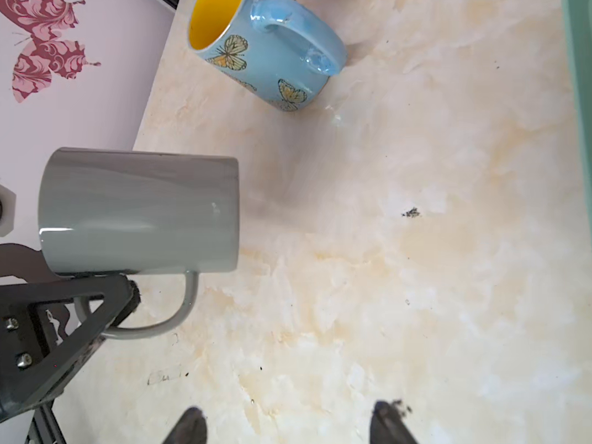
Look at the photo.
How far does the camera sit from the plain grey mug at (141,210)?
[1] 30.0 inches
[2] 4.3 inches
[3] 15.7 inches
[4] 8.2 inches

[4]

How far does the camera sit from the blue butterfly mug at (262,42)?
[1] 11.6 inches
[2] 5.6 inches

[1]

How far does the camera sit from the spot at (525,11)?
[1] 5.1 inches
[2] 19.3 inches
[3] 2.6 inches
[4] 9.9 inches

[4]

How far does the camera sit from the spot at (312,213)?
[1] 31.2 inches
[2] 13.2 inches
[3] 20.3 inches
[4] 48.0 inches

[2]

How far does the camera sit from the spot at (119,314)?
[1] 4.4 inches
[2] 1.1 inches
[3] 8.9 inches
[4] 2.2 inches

[3]

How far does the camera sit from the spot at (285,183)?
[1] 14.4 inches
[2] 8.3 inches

[1]

